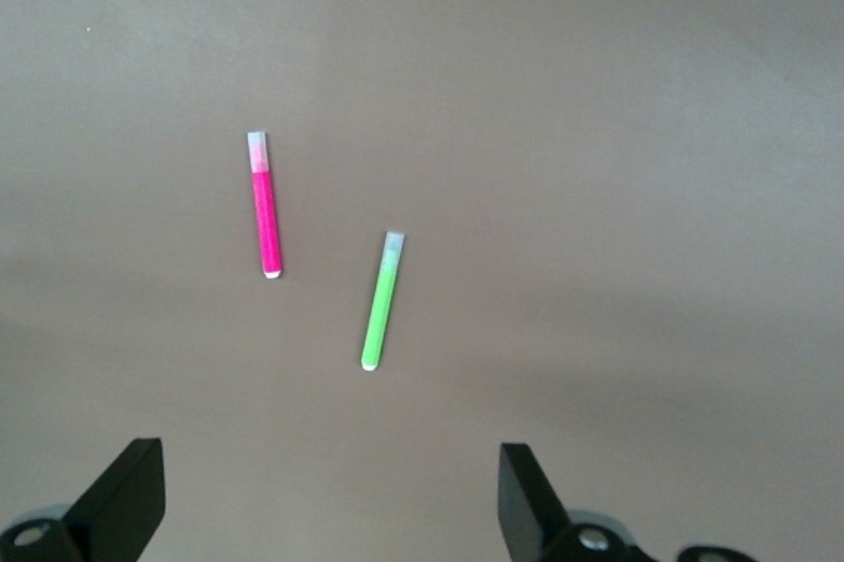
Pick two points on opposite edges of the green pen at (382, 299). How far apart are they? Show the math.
Real span ~ 13.5 cm
Edge pixels: (368, 371), (396, 232)
Apparent span = sqrt((396 - 368)**2 + (371 - 232)**2) = 142 px
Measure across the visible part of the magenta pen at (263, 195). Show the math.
Real span ~ 13.3 cm
Edge pixels: (255, 131), (274, 278)
Apparent span = sqrt((274 - 255)**2 + (278 - 131)**2) = 148 px
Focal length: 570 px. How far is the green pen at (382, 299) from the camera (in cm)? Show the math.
Depth = focal length * real span / apparent span = 570 * 13.5 / 142 = 54.2 cm
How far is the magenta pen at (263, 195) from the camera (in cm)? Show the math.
Depth = focal length * real span / apparent span = 570 * 13.3 / 148 = 51.2 cm
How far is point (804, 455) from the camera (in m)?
0.53
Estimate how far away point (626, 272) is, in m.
0.51
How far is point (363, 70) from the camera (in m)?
0.50
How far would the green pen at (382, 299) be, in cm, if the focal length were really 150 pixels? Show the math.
Depth = focal length * real span / apparent span = 150 * 13.5 / 142 = 14.3 cm
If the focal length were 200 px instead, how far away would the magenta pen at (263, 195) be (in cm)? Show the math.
Depth = focal length * real span / apparent span = 200 * 13.3 / 148 = 18.0 cm
